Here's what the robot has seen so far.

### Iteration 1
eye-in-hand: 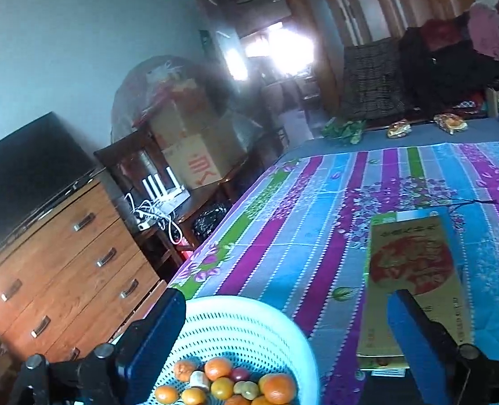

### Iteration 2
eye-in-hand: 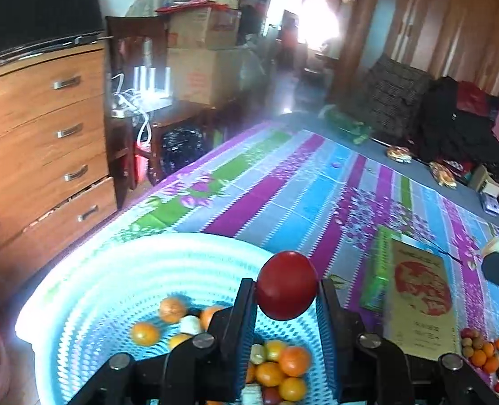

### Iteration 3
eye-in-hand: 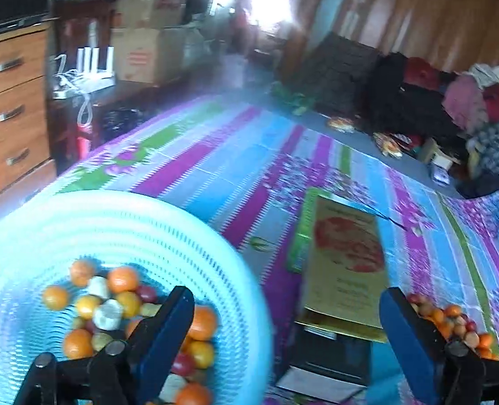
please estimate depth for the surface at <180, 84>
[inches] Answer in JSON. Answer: {"answer_in": 69.5}
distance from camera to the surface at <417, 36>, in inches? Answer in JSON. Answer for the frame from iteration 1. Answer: {"answer_in": 47.7}
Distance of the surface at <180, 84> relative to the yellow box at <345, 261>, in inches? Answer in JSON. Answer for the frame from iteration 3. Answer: {"answer_in": 70.5}
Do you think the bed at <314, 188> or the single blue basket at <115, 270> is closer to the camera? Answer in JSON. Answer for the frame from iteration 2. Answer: {"answer": "single blue basket"}
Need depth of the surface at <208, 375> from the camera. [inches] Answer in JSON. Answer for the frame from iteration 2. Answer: {"answer_in": 2.6}
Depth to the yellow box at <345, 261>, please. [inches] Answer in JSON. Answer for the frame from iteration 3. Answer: {"answer_in": 13.5}
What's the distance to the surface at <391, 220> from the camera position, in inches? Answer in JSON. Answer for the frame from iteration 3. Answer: {"answer_in": 27.4}
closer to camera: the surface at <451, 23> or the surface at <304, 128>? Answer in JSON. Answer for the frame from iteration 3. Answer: {"answer": "surface at <304, 128>"}
